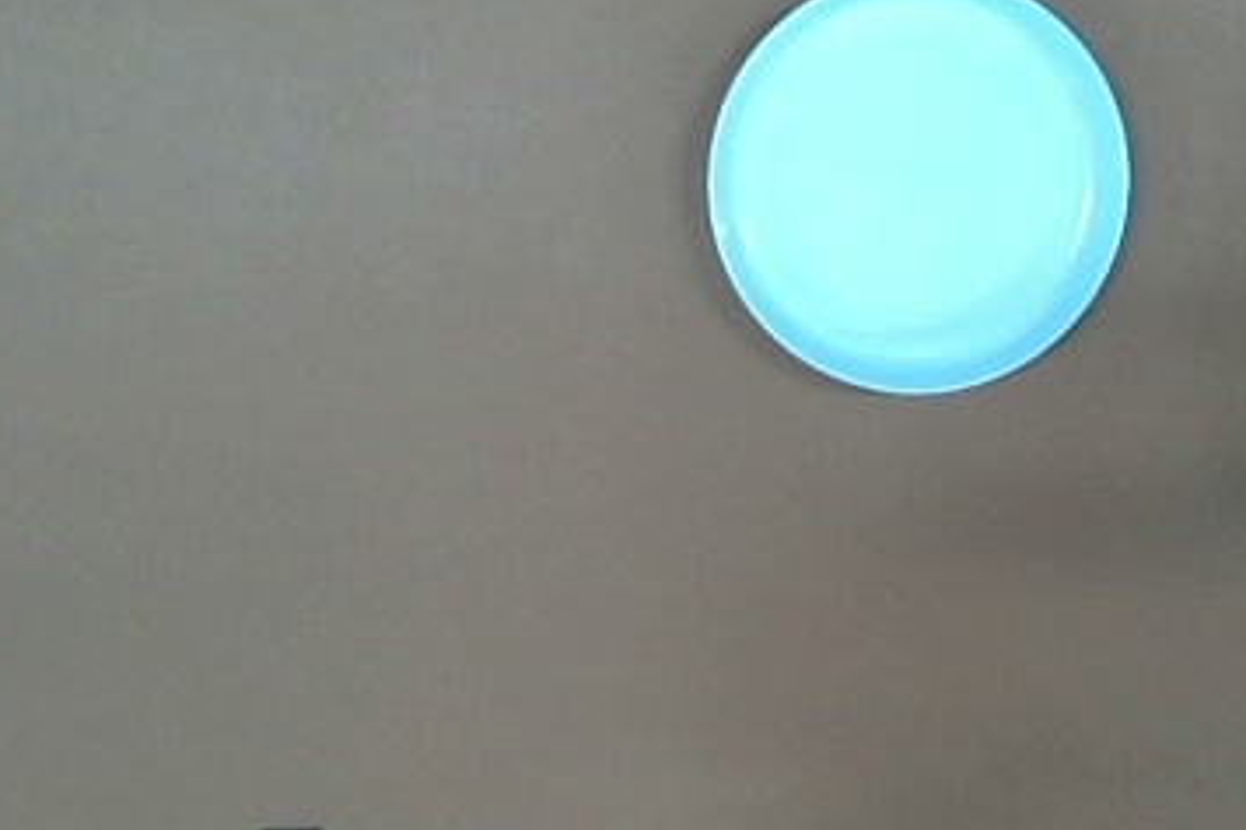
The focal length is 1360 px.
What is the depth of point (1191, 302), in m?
0.628
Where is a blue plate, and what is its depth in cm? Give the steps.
Location: (915, 180)
Edges: (708, 182), (1132, 182)
Apparent size = 1132 - 708 = 424 px
True size: about 18.7 cm
Distance = focal length * true size / apparent size = 1360 * 18.7 / 424 = 60.0 cm
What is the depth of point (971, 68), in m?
0.602
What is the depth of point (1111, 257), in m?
0.606
